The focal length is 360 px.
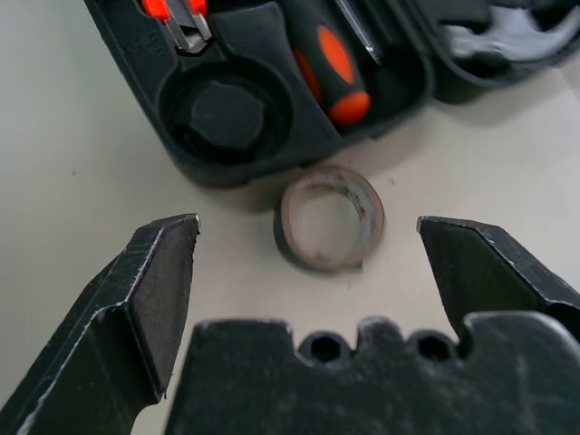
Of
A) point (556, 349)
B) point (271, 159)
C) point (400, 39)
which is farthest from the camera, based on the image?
point (400, 39)

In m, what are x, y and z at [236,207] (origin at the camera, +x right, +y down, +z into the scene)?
(-0.023, -0.005, 0.166)

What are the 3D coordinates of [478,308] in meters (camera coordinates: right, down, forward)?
(0.041, 0.020, 0.077)

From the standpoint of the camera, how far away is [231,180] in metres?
0.151

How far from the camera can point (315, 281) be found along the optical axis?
0.539ft

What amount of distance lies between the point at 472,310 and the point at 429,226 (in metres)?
0.027

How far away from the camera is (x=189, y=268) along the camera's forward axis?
0.309 feet

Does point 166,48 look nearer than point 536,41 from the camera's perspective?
Yes

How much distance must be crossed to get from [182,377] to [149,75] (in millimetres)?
140

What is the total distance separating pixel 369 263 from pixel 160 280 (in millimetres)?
120

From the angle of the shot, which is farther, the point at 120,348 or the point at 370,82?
the point at 370,82

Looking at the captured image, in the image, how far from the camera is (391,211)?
18.1 cm

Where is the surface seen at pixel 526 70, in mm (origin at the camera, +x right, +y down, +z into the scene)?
(133, -82, 198)

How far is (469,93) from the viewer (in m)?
0.192

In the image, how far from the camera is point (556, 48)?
0.686 ft

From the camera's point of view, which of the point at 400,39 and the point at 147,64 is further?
the point at 400,39

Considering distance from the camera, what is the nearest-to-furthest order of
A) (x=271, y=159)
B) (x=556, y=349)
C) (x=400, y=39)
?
(x=556, y=349)
(x=271, y=159)
(x=400, y=39)

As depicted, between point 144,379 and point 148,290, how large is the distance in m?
0.017

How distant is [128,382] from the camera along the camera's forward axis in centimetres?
6.3

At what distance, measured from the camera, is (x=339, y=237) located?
0.557 ft

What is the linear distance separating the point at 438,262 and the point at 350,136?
0.080 m

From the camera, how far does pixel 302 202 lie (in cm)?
16.9

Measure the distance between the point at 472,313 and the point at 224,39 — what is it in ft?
0.506
